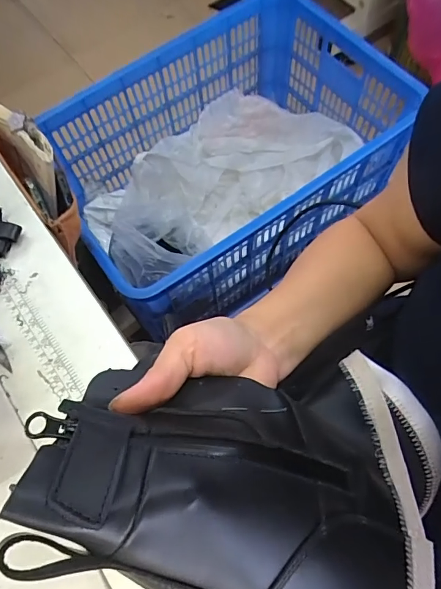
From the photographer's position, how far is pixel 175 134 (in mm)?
929

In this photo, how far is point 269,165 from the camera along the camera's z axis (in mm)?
934

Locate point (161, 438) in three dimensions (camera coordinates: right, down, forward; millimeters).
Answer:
(-26, 64, 185)

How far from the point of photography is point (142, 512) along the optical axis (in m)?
0.159

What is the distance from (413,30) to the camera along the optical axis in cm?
95.3

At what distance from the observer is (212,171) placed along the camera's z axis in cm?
96.8

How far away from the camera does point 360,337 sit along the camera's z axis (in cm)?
43.8

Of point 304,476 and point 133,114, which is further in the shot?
point 133,114

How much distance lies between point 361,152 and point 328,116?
0.291 m

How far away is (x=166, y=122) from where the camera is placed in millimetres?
894

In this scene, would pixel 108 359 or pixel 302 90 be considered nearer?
pixel 108 359

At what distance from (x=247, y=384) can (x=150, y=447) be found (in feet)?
0.240

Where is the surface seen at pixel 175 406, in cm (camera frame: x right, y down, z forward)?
(-2.4, 5.8, 21.7)

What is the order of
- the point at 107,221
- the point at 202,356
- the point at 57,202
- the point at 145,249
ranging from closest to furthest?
1. the point at 202,356
2. the point at 57,202
3. the point at 145,249
4. the point at 107,221

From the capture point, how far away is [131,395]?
0.679ft

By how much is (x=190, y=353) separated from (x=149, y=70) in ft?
2.341

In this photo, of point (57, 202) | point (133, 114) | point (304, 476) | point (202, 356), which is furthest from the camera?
point (133, 114)

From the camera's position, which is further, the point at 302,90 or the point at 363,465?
the point at 302,90

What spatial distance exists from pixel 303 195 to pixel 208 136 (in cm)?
41.3

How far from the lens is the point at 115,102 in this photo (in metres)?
0.782

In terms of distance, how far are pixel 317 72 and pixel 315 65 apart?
0.015m

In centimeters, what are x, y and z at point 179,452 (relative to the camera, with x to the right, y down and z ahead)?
(-1.8, 6.8, 17.8)

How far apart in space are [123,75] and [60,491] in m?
0.768
